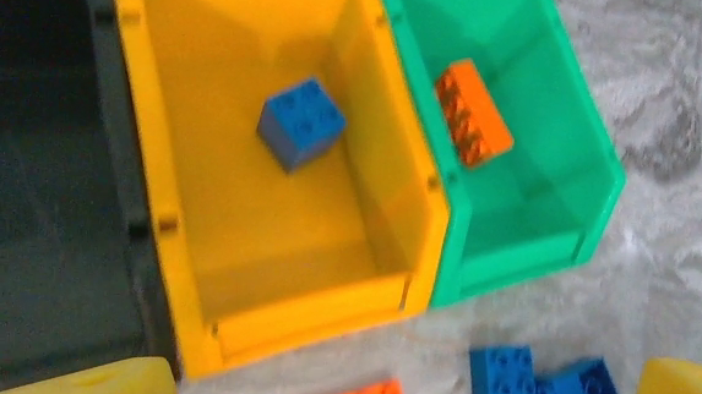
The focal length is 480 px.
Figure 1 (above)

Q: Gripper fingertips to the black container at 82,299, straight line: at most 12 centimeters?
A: No
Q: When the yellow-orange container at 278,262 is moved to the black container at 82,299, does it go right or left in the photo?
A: Left
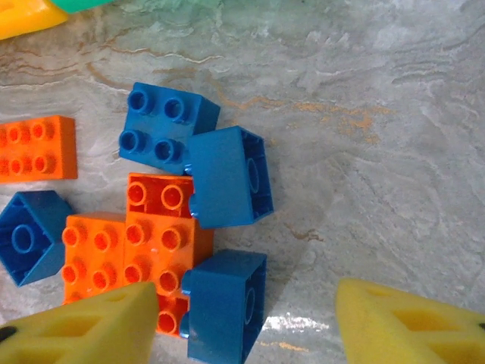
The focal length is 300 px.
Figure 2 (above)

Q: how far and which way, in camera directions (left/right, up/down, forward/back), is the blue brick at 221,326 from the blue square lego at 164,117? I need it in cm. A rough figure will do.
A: Right: 2 centimeters, then down: 7 centimeters, then back: 2 centimeters
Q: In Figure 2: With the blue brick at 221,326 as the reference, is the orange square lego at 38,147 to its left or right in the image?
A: Left
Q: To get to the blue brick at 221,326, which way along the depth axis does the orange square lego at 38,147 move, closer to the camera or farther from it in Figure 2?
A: Closer
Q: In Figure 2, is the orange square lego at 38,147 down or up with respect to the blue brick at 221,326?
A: Up
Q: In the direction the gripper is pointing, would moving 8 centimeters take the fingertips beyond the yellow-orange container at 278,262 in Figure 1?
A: No
